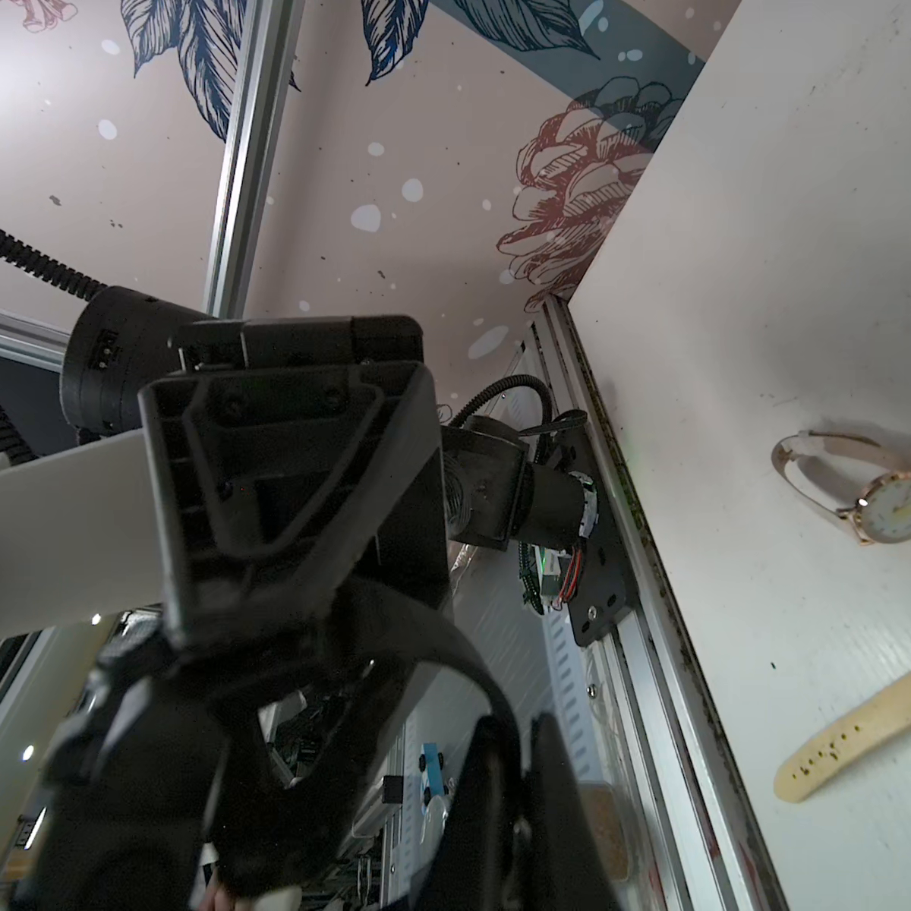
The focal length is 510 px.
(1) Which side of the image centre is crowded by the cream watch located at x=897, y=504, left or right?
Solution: right
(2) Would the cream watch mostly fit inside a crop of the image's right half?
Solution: yes
